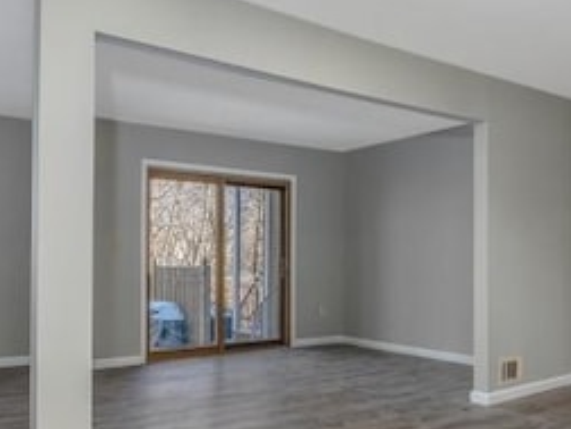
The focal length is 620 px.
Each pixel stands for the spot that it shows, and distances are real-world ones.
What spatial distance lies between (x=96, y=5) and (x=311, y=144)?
183 inches

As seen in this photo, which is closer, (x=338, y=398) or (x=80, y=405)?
(x=80, y=405)

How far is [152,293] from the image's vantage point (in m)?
6.69

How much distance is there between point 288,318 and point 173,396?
2.77 meters

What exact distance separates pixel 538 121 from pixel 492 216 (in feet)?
3.29

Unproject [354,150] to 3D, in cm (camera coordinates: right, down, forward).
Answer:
(88, -76, 784)

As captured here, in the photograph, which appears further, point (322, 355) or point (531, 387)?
point (322, 355)

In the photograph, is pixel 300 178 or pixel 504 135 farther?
pixel 300 178

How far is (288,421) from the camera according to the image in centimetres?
405

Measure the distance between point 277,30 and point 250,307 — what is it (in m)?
4.35

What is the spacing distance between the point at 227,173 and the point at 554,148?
11.5ft

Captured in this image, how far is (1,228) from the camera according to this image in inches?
246

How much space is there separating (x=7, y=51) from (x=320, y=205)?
13.6ft

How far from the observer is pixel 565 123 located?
5.29m

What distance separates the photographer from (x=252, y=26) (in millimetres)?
3464

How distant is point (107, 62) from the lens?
14.7 feet

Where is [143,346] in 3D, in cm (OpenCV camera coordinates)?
(-145, 138, 647)

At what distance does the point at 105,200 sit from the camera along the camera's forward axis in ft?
20.9

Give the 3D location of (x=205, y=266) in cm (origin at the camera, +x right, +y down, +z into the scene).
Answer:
(-88, 61, 702)

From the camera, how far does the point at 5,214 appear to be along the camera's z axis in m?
6.28

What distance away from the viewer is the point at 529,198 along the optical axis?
493 centimetres

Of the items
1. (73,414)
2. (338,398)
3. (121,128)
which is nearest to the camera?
(73,414)

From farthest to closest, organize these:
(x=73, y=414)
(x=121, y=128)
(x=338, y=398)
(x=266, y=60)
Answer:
(x=121, y=128)
(x=338, y=398)
(x=266, y=60)
(x=73, y=414)
